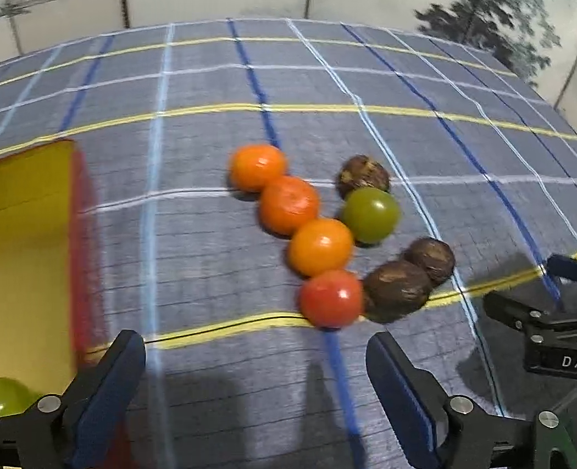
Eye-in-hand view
[INFO] nearer the camera, the red tomato near x=331, y=299 or the spot at pixel x=171, y=78: the red tomato near x=331, y=299
[INFO] the spot at pixel x=5, y=292 range from camera: 16.6 cm
[INFO] farther item, the spot at pixel x=517, y=409 vs the spot at pixel x=533, y=271: the spot at pixel x=533, y=271
[INFO] measured depth of the spot at pixel x=381, y=10: 78.4 cm
[INFO] distance camera to the spot at pixel x=370, y=456: 14.2 cm
[INFO] estimated depth of the spot at pixel x=209, y=216: 22.5 cm
[INFO] Euclidean distance the red tomato near x=331, y=299 to the spot at pixel x=370, y=456: 8.7 cm
